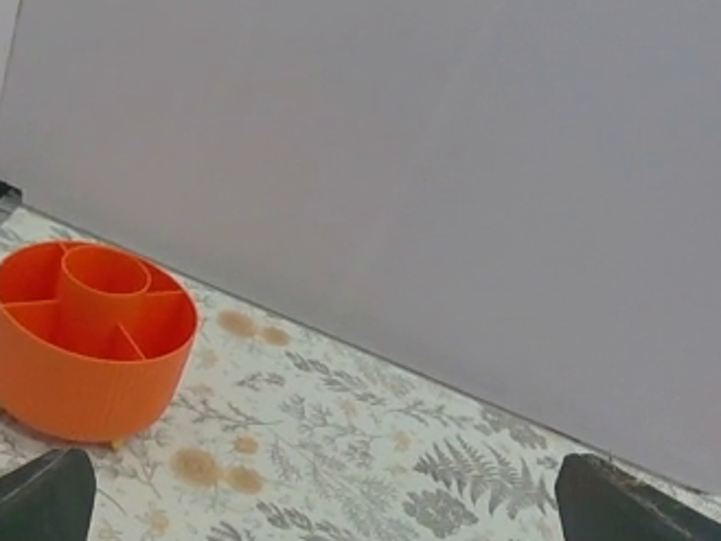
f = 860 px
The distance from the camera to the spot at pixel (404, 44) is 771 mm.
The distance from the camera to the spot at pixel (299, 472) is 699 mm.
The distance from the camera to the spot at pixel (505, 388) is 933 mm.
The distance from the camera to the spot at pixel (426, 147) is 813 mm.
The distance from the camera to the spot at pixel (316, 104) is 800 mm.
